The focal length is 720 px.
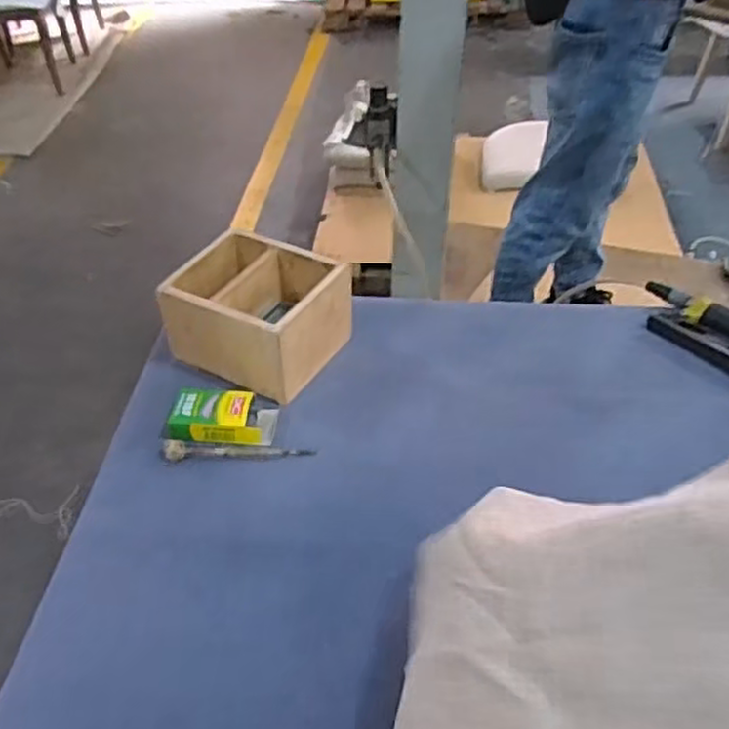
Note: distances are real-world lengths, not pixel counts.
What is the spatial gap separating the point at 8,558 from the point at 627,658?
1.715 metres

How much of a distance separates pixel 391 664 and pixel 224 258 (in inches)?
25.76

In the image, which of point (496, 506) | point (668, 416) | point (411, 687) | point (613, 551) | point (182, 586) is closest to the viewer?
point (613, 551)

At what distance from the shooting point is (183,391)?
99.1 centimetres

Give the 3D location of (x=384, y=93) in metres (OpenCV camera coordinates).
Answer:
(0.030, -0.514, 1.480)

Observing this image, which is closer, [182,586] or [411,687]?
[411,687]

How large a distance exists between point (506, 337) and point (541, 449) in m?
0.222

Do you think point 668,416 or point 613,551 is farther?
point 668,416

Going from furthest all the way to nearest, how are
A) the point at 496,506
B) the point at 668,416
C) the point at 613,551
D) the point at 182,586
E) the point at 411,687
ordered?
the point at 668,416
the point at 182,586
the point at 496,506
the point at 411,687
the point at 613,551

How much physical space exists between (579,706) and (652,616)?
84mm

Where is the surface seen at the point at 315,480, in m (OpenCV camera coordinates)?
(-0.066, 0.156, 0.927)

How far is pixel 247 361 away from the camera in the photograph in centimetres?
98.9

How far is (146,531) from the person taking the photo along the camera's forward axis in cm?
86.3

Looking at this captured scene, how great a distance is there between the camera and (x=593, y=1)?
49.15 inches

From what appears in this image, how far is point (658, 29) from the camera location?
128.3 centimetres

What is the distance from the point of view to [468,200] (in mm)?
2801

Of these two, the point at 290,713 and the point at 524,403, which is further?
the point at 524,403

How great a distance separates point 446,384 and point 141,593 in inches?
19.79

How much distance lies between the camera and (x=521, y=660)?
54.0cm

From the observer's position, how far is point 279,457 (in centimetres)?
95.4

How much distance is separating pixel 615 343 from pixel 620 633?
67.4 cm

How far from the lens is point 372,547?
0.840m

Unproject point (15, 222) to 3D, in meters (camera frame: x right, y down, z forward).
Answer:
(-1.274, -0.503, 2.581)
